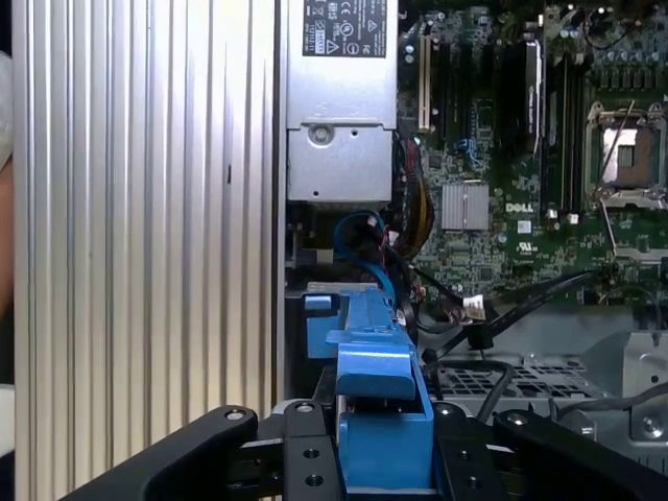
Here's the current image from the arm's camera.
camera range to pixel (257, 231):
41 cm
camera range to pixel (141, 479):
8 cm
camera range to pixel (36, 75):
41 cm
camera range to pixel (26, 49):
41 cm
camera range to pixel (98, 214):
41 cm
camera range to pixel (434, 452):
10 cm
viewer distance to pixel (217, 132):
41 cm
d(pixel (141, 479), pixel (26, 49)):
50 cm
